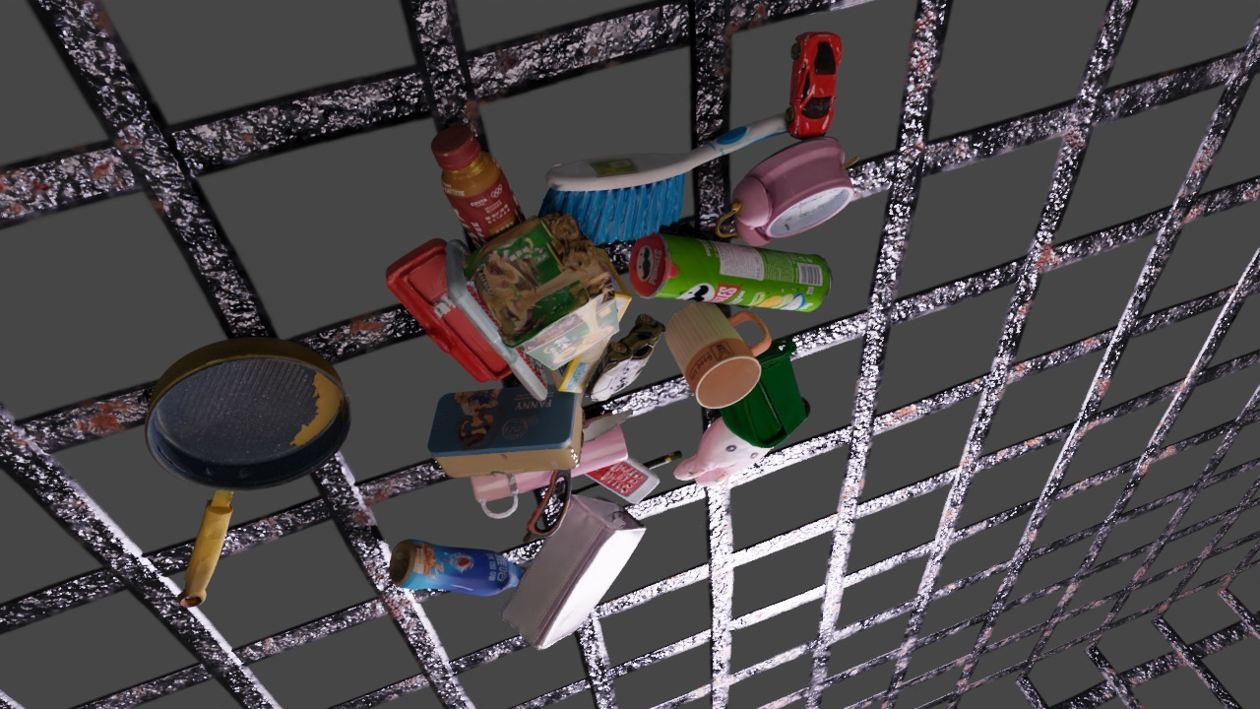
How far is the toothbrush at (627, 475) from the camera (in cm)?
127.5
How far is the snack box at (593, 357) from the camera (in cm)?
98.3
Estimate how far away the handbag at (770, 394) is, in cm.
119.2
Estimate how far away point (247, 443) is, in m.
0.926
